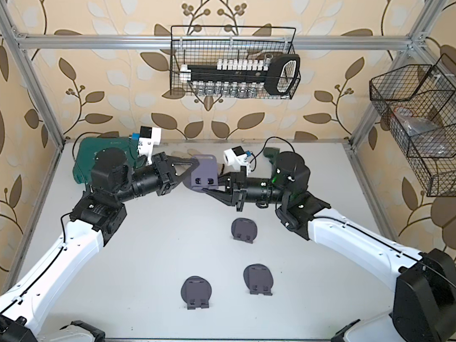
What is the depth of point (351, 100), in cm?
110.7
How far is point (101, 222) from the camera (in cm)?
54.3
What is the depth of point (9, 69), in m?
0.944
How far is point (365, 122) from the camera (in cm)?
116.4
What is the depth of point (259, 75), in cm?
86.5
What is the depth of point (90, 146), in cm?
115.7
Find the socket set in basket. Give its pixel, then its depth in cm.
(277, 74), 84.7 cm
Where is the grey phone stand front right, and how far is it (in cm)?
(257, 277), 88.0 cm
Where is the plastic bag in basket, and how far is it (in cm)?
(428, 138), 71.3 cm
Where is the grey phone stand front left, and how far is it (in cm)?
(196, 291), 85.5 cm
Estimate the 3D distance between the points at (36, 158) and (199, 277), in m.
0.688
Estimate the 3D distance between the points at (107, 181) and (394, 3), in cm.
91.5
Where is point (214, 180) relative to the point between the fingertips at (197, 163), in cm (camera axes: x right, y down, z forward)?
3.7, 3.9, -0.3
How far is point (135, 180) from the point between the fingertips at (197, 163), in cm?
14.7
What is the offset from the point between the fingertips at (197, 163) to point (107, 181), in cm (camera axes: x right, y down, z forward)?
-16.1, 3.5, -14.2
